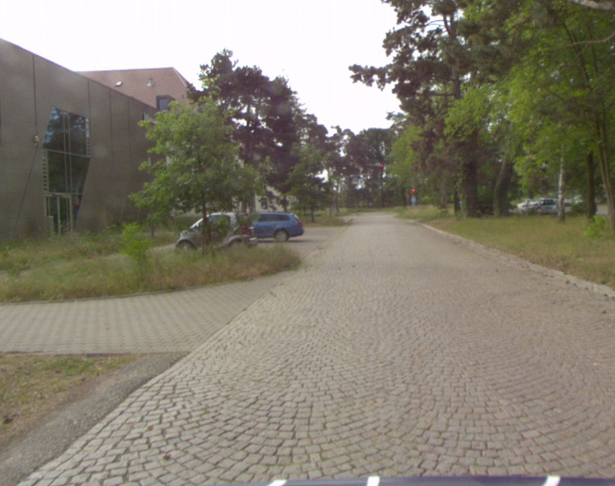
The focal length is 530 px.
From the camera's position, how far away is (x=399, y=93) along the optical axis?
31.1m

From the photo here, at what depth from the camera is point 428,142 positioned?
33.4m

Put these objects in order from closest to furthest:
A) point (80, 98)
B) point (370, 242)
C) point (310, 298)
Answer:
point (310, 298)
point (370, 242)
point (80, 98)

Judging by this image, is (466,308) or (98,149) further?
(98,149)

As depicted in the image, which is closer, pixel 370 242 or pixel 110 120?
pixel 370 242

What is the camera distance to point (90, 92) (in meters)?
34.9

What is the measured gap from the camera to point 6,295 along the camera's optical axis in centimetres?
1066

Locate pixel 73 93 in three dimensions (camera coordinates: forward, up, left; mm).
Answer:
(32792, 8843, 13288)

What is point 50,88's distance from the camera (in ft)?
101

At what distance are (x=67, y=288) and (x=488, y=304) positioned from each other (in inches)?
308

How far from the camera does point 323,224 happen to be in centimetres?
4576

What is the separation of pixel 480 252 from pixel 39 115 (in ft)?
79.8

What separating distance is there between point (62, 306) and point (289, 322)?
4.82 metres

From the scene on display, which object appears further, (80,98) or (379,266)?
(80,98)

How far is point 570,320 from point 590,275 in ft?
8.76

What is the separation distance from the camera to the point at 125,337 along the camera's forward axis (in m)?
7.91

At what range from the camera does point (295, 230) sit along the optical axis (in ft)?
86.2

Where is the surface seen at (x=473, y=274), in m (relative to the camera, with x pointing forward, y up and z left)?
(11.74, -0.72, -3.86)

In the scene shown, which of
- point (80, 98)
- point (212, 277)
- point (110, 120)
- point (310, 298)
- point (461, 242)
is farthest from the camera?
point (110, 120)

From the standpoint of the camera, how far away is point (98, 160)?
35.5 metres

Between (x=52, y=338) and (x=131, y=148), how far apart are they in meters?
34.5

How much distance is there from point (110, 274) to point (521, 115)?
10303 mm

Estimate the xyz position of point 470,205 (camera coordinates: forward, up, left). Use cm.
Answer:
(3148, 228, -1024)
